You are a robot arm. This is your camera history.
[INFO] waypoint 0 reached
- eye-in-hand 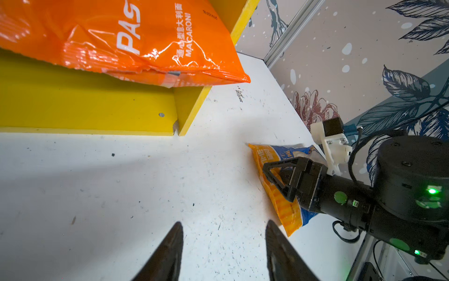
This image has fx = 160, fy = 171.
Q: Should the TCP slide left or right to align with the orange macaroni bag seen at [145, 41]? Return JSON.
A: {"estimate": "left"}
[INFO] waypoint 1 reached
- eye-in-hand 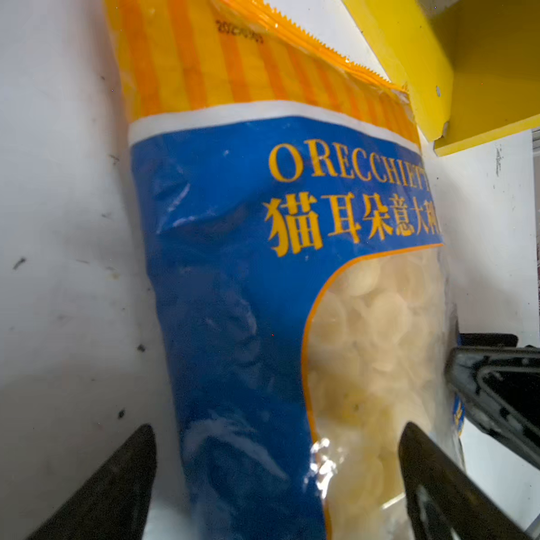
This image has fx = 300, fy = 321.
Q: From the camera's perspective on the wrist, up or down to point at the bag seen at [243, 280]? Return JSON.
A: {"estimate": "up"}
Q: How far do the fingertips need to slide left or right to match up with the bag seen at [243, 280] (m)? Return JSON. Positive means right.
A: {"right_m": -0.008}
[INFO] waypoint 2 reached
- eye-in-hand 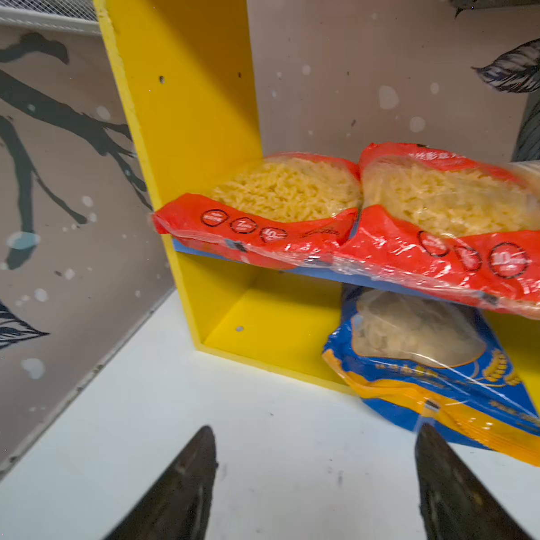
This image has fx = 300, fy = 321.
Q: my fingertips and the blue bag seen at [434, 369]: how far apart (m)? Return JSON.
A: {"estimate_m": 0.196}
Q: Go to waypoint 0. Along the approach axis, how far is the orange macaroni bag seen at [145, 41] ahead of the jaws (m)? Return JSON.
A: {"estimate_m": 0.085}
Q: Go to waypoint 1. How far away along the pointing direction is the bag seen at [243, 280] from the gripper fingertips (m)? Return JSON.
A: {"estimate_m": 0.013}
